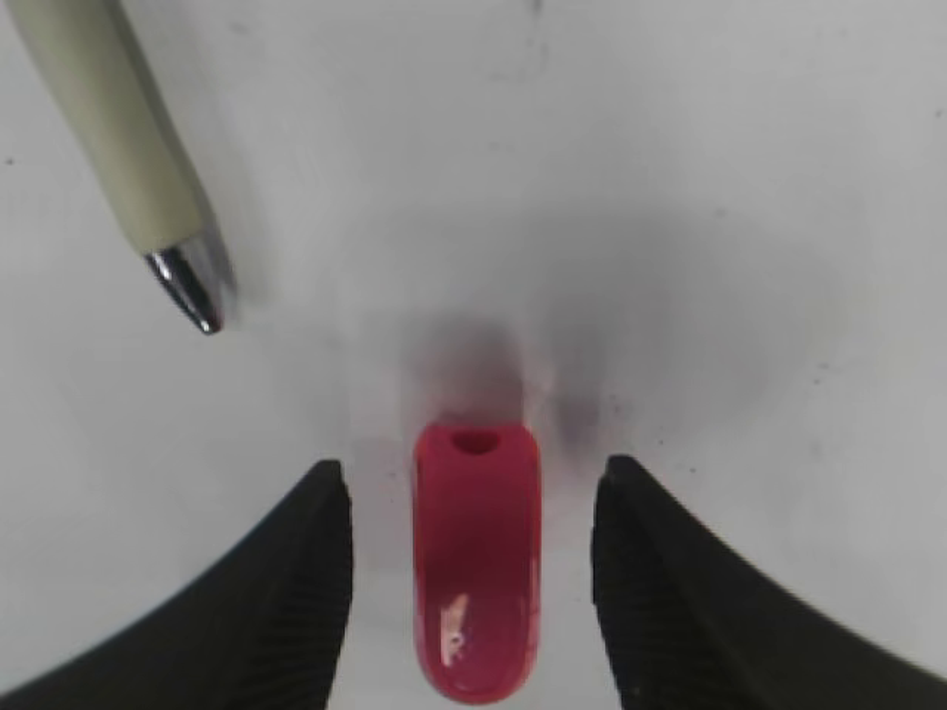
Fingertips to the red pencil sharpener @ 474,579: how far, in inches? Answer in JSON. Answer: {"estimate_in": 0.7}
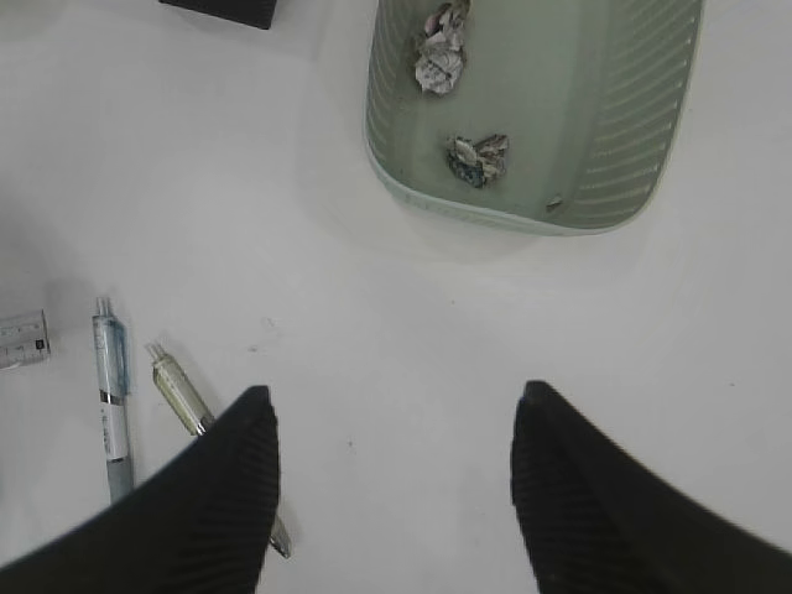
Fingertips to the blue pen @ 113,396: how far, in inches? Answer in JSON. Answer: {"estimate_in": 11.4}
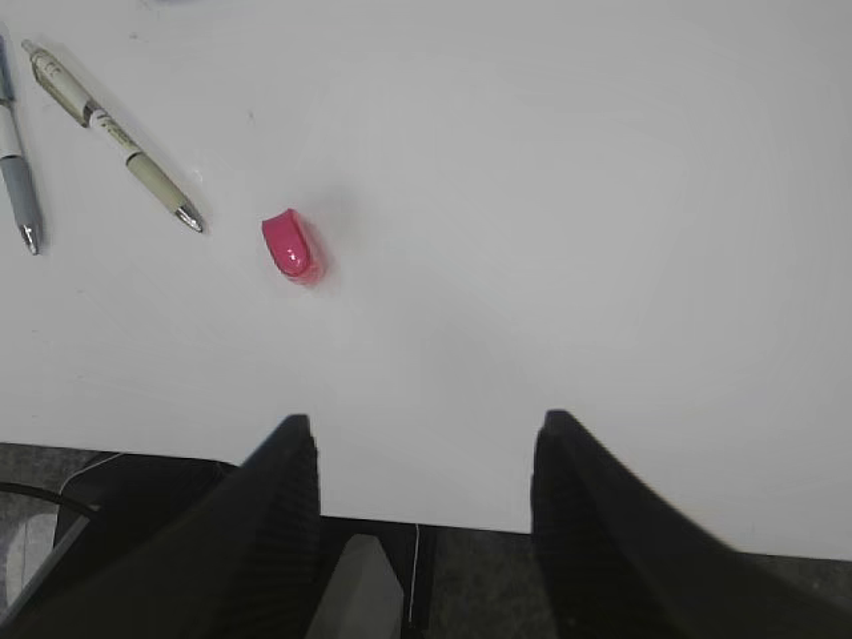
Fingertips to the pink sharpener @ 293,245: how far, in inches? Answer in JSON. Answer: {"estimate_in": 8.8}
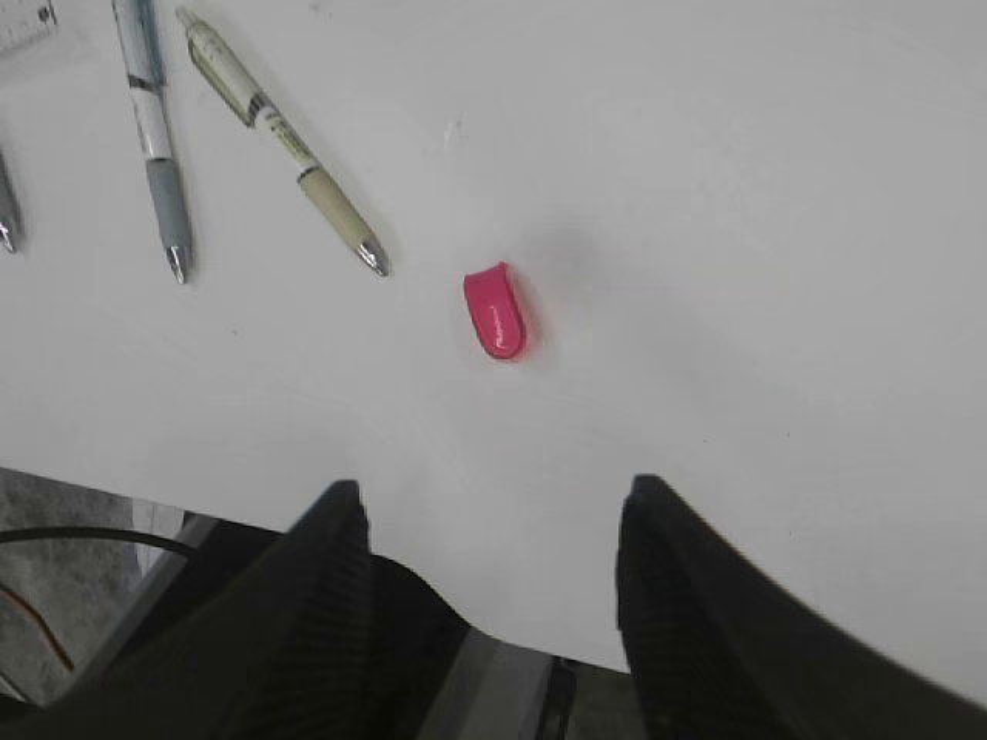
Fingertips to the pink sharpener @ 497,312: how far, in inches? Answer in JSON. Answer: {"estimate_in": 6.6}
